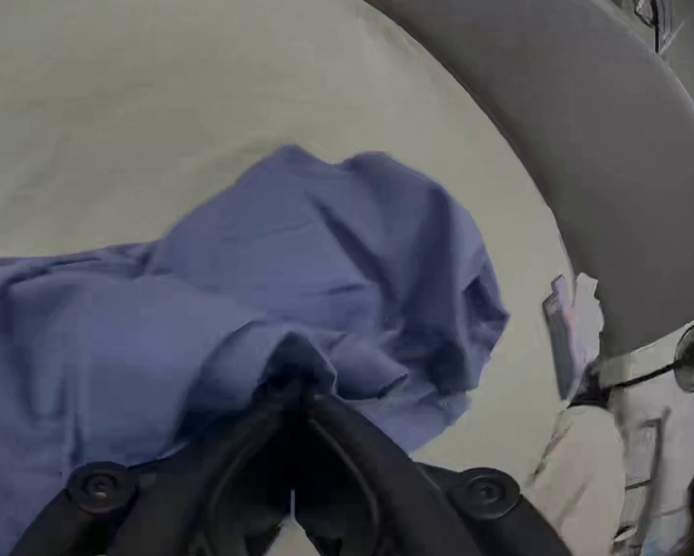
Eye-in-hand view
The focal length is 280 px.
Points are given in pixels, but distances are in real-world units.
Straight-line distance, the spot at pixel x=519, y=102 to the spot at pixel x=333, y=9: 50.4 centimetres.
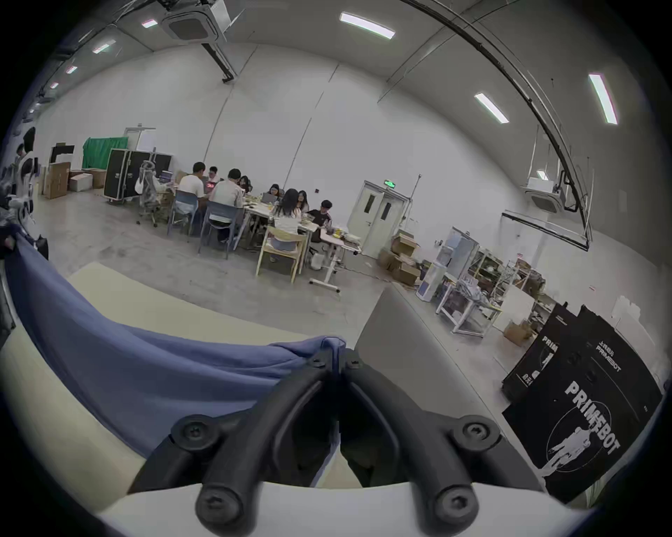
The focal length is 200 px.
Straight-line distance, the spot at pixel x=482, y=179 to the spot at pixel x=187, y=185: 886.8 centimetres.
